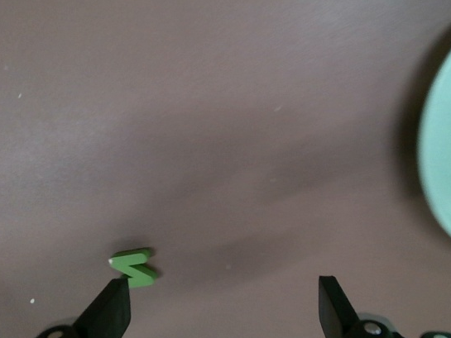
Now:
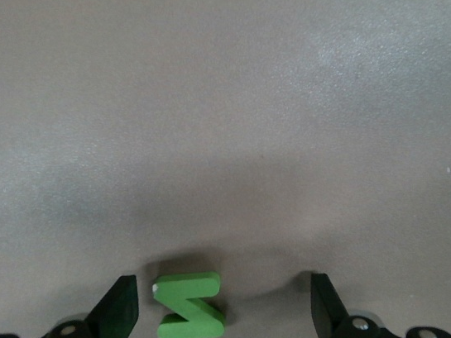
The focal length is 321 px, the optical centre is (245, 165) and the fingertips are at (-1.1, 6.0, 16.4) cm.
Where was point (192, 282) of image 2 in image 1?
[131, 256]
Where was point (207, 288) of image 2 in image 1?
[139, 259]
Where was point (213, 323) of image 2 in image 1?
[146, 277]
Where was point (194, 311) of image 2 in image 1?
[134, 271]
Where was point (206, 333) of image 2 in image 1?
[142, 283]
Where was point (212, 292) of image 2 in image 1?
[142, 261]
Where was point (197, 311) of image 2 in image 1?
[136, 271]
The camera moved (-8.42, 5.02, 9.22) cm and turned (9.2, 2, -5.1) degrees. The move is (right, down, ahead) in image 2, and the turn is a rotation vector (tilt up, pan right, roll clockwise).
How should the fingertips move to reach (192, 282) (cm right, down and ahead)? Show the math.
Same point in image 1: (131, 256)
Lens distortion: small
Without the rotation = (131, 256) rotated by (-9.2, -2, 5.1) degrees = (100, 304)
Parallax in x = 100 - 192 = -92 px
Pixels from centre = 100 - 245 = -145 px
Depth = (focal length × move right - pixels from centre × move ahead) / parallax = (321 × (-8.42) - (-145) × 9.22) / (-92) = (-2702.82 - (-1336.9)) / (-92) = -1365.92 / (-92) = 14.8 cm
Right of the camera = (x - centre x) × depth / focal length = (192 - 245) × 14.8 / 321 = -2.4 cm
Down from the camera = (y - centre y) × depth / focal length = (282 - 165) × 14.8 / 321 = 5.4 cm
From the fingertips = (right, down, depth) - fingertips = (-2.4, 5.4, 14.8) - (-1.1, 6.0, 16.4) = (-1.3, -0.6, -1.6) cm
Is that point where the fingertips would close? yes
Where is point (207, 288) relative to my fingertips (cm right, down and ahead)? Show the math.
Same point in image 1: (139, 259)
Lens distortion: small
Without the rotation = (139, 259) rotated by (-9.2, -2, 5.1) degrees = (108, 309)
Parallax in x = 108 - 207 = -99 px
Pixels from centre = 108 - 245 = -137 px
Depth = (focal length × move right - pixels from centre × move ahead) / parallax = (321 × (-8.42) - (-137) × 9.22) / (-99) = (-2702.82 - (-1263.14)) / (-99) = -1439.68 / (-99) = 14.5 cm
Right of the camera = (x - centre x) × depth / focal length = (207 - 245) × 14.5 / 321 = -1.7 cm
Down from the camera = (y - centre y) × depth / focal length = (288 - 165) × 14.5 / 321 = 5.6 cm
From the fingertips = (right, down, depth) - fingertips = (-1.7, 5.6, 14.5) - (-1.1, 6.0, 16.4) = (-0.6, -0.4, -1.9) cm
Is that point where the fingertips would close? yes
